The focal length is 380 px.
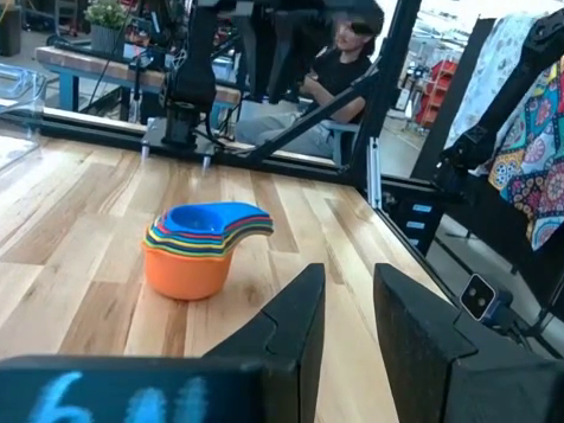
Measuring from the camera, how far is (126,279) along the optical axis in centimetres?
38.4

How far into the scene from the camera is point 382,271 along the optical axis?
96mm

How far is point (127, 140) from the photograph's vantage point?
721mm

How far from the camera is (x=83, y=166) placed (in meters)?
0.614

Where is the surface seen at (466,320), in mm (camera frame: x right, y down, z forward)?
(35, 20, 69)

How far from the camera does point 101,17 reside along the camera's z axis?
179.8cm

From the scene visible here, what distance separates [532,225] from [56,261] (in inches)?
106.64

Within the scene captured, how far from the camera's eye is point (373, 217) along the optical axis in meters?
0.681

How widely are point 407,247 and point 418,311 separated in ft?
1.804

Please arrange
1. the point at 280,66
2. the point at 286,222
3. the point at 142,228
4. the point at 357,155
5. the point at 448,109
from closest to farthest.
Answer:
the point at 280,66, the point at 142,228, the point at 286,222, the point at 357,155, the point at 448,109

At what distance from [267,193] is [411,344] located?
603 mm

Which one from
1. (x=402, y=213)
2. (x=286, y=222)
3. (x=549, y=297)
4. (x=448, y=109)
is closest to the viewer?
(x=286, y=222)

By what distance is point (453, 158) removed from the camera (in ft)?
2.796

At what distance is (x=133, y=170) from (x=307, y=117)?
12.80 inches

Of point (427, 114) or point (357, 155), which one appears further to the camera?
point (427, 114)

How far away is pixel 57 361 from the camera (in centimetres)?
3.6

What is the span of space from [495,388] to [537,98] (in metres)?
3.140

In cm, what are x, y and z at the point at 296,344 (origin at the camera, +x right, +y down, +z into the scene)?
(0.2, 2.1, 6.1)

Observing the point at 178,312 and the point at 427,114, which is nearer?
the point at 178,312

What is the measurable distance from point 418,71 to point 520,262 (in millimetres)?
2834

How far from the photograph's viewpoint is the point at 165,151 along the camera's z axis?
2.373 ft

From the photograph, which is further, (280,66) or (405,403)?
(280,66)

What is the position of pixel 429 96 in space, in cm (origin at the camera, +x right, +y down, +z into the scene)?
(175.0, -136.2, 440.8)
